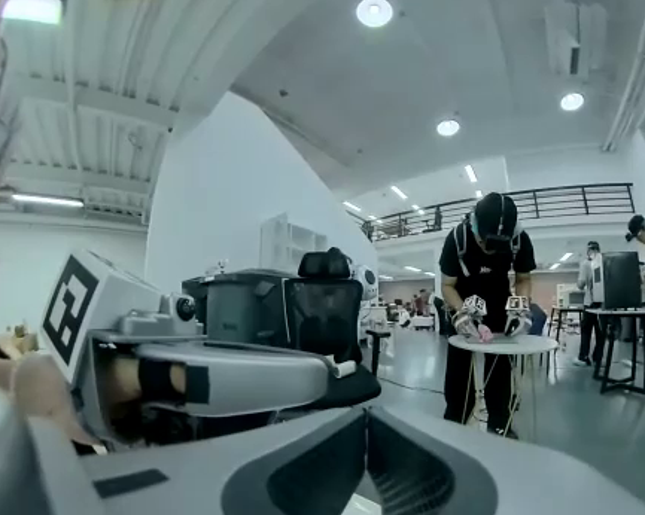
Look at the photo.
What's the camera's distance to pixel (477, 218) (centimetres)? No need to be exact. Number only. 81
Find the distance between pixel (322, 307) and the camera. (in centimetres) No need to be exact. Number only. 139
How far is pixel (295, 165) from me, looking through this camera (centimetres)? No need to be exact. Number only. 351
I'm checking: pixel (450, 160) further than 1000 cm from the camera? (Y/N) N
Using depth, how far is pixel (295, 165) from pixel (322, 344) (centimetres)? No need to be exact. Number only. 297
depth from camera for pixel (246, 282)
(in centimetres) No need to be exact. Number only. 133
